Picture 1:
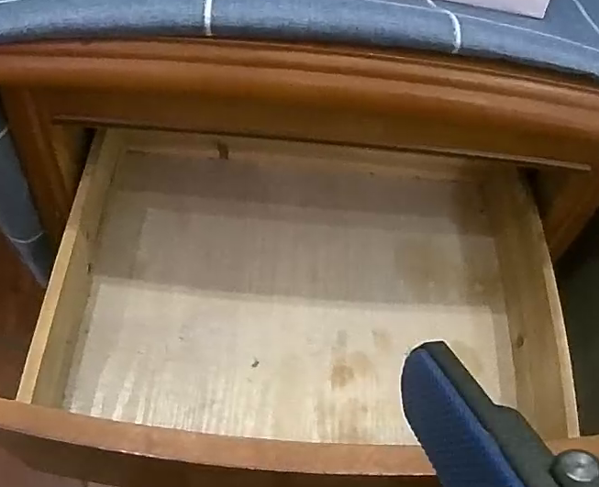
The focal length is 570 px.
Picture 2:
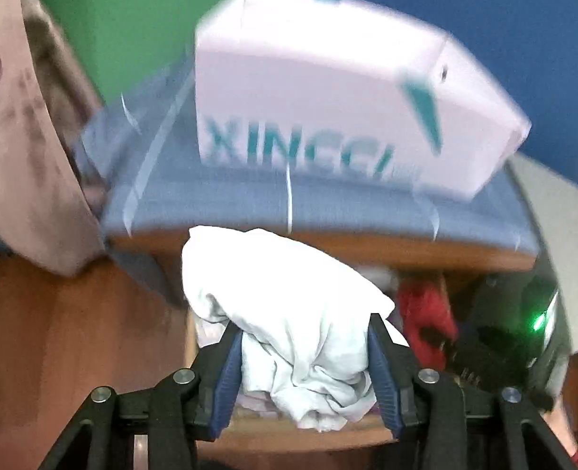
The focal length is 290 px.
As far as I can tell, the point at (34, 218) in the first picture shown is 42.5 centimetres from the camera.
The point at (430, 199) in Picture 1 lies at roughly 53.0 centimetres from the camera.
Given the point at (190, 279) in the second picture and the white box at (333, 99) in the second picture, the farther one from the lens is the white box at (333, 99) in the second picture.
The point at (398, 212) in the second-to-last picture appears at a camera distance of 51.6 centimetres.
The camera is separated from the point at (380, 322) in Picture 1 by 45.2 centimetres.
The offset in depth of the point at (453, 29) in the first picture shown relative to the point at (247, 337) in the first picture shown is -15.6 centimetres.
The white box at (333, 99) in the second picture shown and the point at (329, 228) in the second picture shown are 9.9 centimetres apart.
